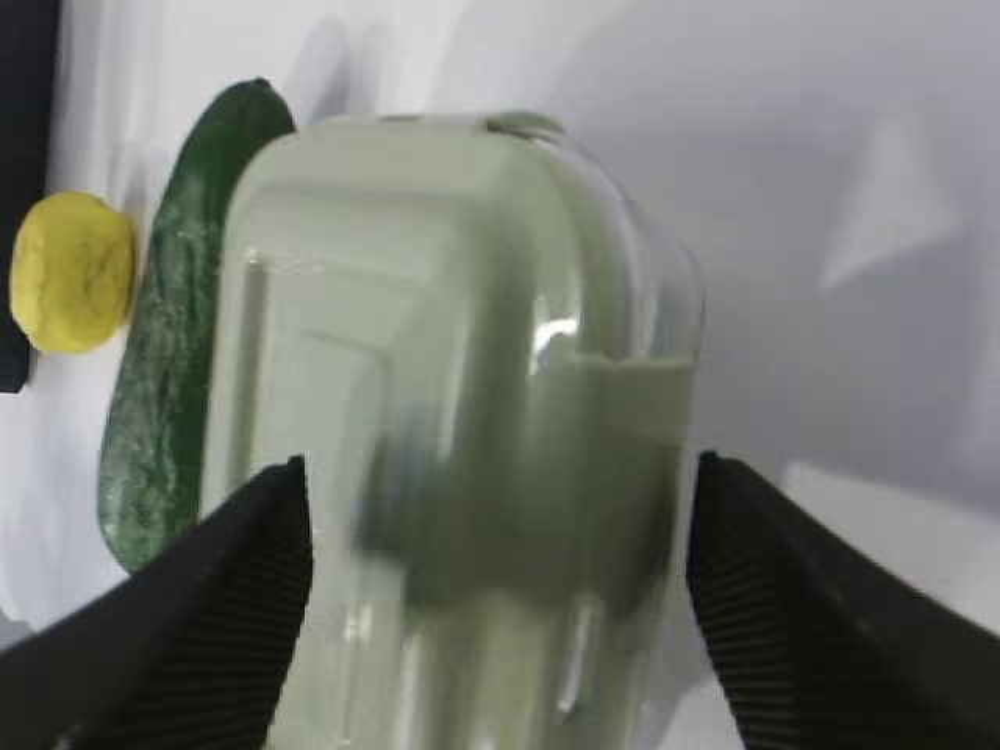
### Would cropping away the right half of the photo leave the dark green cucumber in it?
yes

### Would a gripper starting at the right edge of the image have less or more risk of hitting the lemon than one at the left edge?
less

